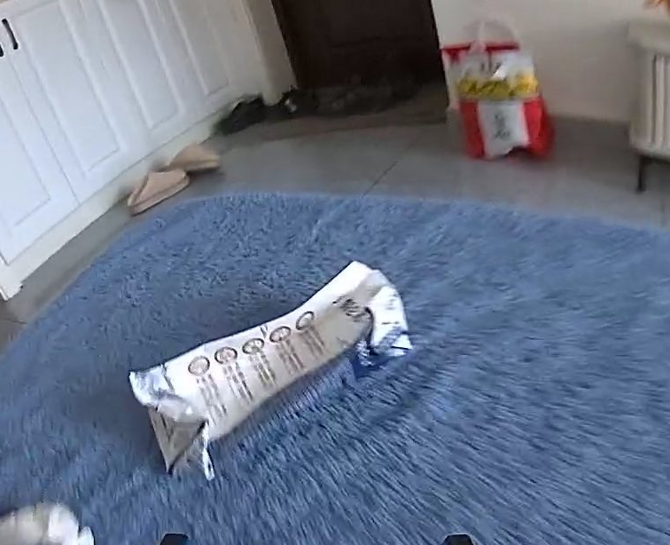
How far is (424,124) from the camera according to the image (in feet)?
6.187

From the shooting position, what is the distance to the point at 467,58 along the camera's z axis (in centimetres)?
141.8

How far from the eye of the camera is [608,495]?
0.175m

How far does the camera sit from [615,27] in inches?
50.88

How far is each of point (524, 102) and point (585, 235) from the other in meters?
1.223

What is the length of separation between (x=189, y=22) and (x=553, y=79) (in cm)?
155.6

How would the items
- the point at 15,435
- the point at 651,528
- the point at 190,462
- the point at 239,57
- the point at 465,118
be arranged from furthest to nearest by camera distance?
the point at 239,57 → the point at 465,118 → the point at 15,435 → the point at 190,462 → the point at 651,528

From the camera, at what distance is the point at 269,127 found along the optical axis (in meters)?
2.280

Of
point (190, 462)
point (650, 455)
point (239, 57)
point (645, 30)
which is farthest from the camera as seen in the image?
point (239, 57)

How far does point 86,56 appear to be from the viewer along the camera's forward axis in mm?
1820

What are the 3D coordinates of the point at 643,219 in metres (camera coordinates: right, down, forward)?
(0.727, -0.164, 1.157)

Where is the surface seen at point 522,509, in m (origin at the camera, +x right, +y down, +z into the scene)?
(0.071, 0.084, 0.180)

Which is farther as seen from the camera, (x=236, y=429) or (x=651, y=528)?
(x=236, y=429)

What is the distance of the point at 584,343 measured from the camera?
240 millimetres

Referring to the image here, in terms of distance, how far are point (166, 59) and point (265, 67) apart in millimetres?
513

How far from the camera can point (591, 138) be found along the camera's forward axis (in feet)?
4.984

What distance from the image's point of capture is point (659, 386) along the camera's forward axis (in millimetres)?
208

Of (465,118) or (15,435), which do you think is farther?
(465,118)

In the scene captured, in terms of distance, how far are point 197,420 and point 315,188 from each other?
4.688 feet

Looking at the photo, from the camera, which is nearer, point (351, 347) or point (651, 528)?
point (651, 528)

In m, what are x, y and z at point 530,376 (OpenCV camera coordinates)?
(0.088, 0.044, 0.232)

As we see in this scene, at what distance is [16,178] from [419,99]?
153.1 centimetres

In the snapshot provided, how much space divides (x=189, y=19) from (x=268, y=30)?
1.325ft
